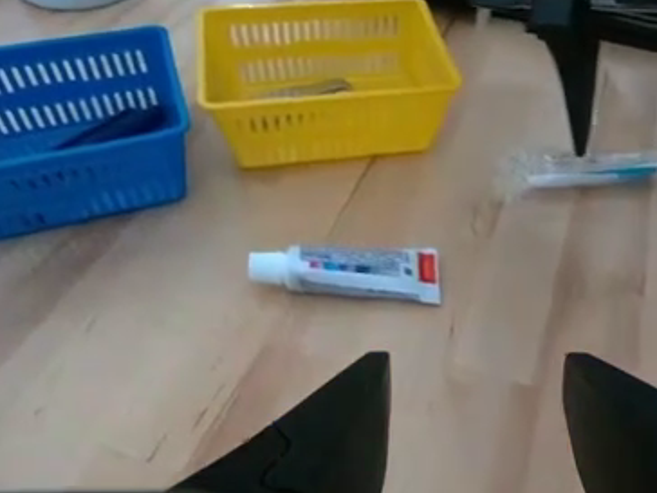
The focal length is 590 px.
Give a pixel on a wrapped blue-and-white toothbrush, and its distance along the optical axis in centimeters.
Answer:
(630, 168), 36.0 centimeters

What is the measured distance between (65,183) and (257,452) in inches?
11.72

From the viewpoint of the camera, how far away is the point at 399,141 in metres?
0.382

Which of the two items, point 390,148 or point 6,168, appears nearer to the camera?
point 6,168

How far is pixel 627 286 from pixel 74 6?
0.484m

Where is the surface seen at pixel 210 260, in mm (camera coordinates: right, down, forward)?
(-64, 9, 340)

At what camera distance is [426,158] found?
0.390m

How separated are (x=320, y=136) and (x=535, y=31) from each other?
14.0cm

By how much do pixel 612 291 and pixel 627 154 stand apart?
0.106m

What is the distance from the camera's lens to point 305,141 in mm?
373

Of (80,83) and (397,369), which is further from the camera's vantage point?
(80,83)

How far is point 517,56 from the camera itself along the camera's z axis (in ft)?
1.546

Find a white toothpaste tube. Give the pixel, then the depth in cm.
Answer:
(345, 271), 30.6 cm

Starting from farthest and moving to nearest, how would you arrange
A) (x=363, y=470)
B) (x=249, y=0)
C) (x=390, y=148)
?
(x=249, y=0) → (x=390, y=148) → (x=363, y=470)

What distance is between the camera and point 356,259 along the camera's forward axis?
312 millimetres

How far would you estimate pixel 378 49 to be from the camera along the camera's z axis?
0.440 m

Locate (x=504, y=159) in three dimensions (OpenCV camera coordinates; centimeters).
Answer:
(11.9, -5.9, 38.6)

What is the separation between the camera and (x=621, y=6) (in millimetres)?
284

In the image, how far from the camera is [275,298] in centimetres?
31.9
